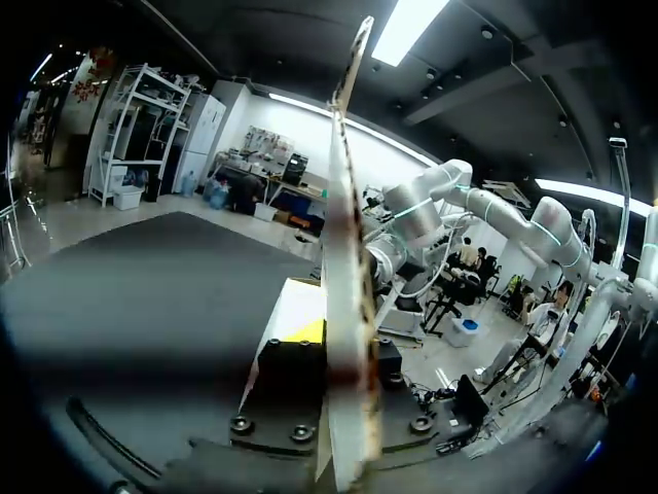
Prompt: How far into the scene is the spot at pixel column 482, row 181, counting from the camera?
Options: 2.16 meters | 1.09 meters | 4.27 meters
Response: 4.27 meters

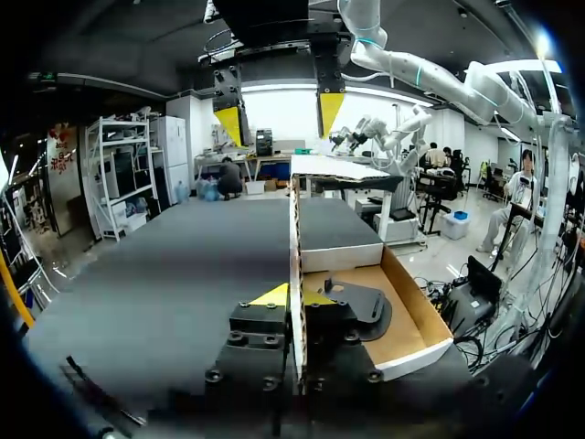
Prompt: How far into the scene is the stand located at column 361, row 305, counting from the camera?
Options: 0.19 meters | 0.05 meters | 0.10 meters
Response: 0.19 meters

